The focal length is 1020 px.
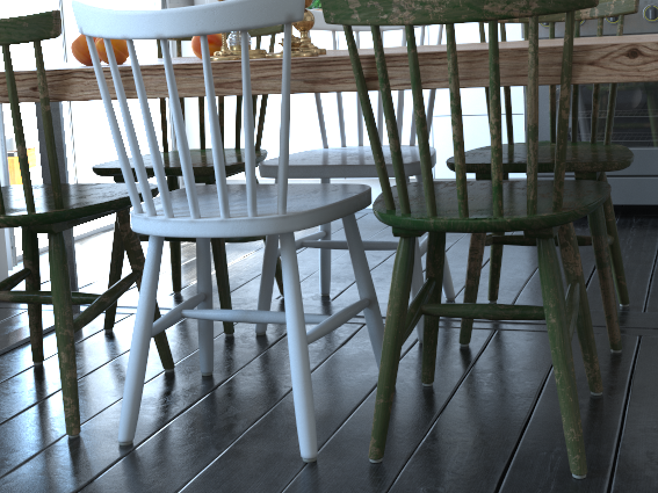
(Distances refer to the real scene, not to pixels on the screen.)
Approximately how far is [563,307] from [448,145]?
2564mm

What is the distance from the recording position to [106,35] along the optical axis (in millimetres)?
1767

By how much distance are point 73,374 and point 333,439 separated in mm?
530

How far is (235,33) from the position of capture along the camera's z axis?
7.69ft

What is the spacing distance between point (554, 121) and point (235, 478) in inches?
54.1

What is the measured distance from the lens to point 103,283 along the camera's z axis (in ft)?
11.0

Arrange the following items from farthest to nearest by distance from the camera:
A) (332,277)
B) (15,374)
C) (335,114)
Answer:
(335,114)
(332,277)
(15,374)

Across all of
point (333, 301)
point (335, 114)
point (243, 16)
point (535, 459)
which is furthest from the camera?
point (335, 114)

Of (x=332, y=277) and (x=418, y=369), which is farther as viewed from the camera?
(x=332, y=277)

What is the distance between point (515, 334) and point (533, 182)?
3.09 feet

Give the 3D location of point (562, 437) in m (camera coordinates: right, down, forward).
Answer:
(0.43, 0.35, 1.90)

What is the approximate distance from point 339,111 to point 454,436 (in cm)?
122

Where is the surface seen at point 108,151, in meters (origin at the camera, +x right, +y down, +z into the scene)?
(-3.11, -1.35, 14.45)

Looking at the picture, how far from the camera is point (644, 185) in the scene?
152 inches

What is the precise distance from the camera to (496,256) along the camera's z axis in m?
2.77

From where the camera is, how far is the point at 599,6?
8.57ft

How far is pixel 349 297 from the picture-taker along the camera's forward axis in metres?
2.99

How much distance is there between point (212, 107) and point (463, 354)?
3.21 feet

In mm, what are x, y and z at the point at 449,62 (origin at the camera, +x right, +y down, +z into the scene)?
(192, -293, 1603)

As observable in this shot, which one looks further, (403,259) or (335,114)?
(335,114)

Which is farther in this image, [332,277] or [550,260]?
[332,277]

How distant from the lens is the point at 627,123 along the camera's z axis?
3.83 metres

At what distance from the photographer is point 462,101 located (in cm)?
418
